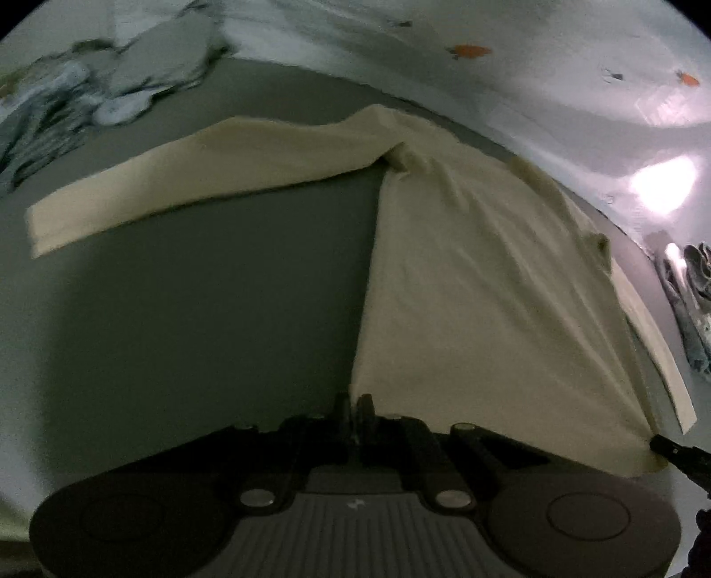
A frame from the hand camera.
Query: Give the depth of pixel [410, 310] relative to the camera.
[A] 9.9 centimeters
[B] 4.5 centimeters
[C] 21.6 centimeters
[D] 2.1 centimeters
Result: C
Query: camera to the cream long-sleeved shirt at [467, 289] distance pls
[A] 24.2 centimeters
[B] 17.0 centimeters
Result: A
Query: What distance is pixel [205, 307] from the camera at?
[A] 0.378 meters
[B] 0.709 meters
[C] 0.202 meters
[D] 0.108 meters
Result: C
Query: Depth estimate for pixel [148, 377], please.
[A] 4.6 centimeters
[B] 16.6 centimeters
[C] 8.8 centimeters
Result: B
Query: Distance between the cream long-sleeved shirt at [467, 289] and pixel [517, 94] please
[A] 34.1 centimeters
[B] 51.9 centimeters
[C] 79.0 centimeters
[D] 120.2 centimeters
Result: B
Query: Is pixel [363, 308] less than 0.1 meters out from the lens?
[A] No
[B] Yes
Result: A
